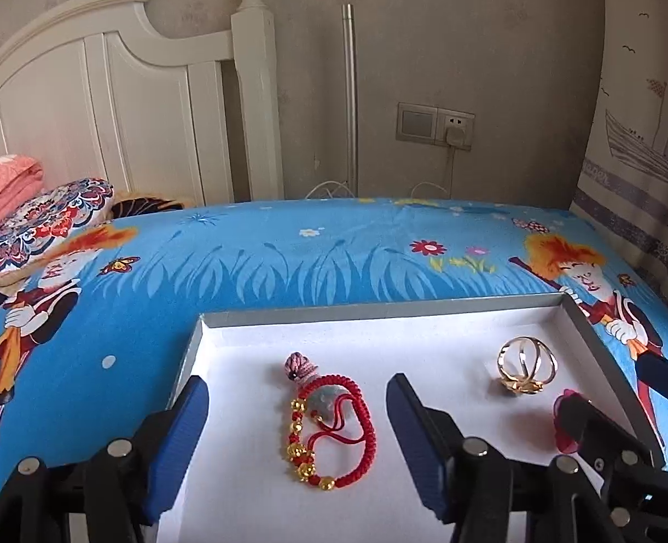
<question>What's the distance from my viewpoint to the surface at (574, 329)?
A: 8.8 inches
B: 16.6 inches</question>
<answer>A</answer>
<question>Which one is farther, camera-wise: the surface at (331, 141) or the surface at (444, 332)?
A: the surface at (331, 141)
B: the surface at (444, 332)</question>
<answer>A</answer>
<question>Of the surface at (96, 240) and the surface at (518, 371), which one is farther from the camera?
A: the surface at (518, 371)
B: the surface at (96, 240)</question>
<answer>B</answer>
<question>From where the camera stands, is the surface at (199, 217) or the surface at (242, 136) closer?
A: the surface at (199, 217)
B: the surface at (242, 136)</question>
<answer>A</answer>
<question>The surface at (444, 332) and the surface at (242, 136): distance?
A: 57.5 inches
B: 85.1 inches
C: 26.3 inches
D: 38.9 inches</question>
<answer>C</answer>
